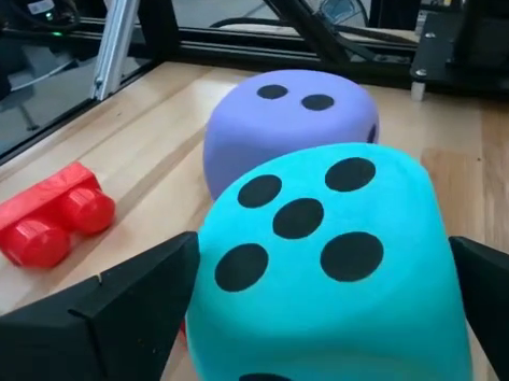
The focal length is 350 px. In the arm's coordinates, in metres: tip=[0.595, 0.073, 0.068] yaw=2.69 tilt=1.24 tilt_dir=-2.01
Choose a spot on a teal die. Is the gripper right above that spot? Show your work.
Teal die: pixel (327, 304)
Going straight down, the gripper lands at: (323, 247)
Offset right in the picture ≈ -0.001 m
Offset up in the picture ≈ -0.026 m
Picture right, in the arm's axes = (cos(yaw), sin(yaw)) = (cos(2.69), sin(2.69)) = (-0.900, 0.436)
Picture up, in the arm's axes = (-sin(yaw), cos(yaw)) = (-0.436, -0.900)
Move = offset right × picture right + offset up × picture up = -0.001 × (-0.900, 0.436) + (-0.026) × (-0.436, -0.900) = (0.012, 0.023) m
New position = tip + move = (0.595, 0.073) + (0.012, 0.023) = (0.607, 0.096) m
Distance to move = √(0.012² + 0.023²) = 0.026 m
Lined up (within 0.02 m)? 0.026 ≥ 0.02, so no
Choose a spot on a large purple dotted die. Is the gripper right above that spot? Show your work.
Large purple dotted die: pixel (292, 111)
Going straight down, the gripper lands at: (323, 247)
Offset right in the picture ≈ -0.009 m
Offset up in the picture ≈ 0.087 m
Picture right, in the arm's axes = (cos(yaw), sin(yaw)) = (cos(2.69), sin(2.69)) = (-0.900, 0.436)
Picture up, in the arm's axes = (-sin(yaw), cos(yaw)) = (-0.436, -0.900)
Move = offset right × picture right + offset up × picture up = -0.009 × (-0.900, 0.436) + 0.087 × (-0.436, -0.900) = (-0.030, -0.082) m
New position = tip + move = (0.595, 0.073) + (-0.030, -0.082) = (0.565, -0.009) m
Distance to move = √((-0.030)² + (-0.082)²) = 0.087 m
Lined up (within 0.02 m)? 0.087 ≥ 0.02, so no
